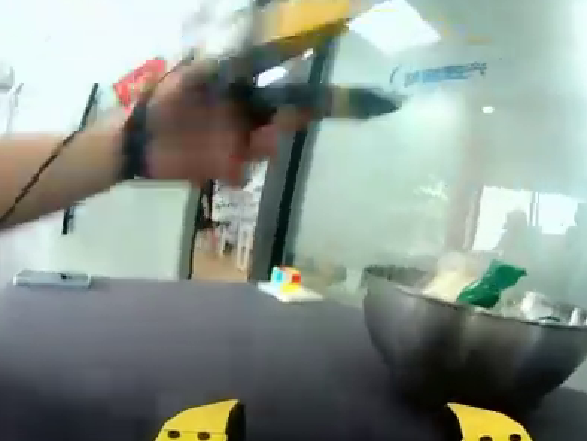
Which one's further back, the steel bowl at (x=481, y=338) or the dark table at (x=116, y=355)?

the dark table

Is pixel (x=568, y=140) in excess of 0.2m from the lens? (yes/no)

yes

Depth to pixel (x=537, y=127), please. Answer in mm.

394mm

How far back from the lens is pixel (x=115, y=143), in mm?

222mm

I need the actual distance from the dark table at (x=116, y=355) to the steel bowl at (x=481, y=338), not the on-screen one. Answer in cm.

34.5cm

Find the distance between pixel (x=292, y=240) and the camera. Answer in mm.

912mm

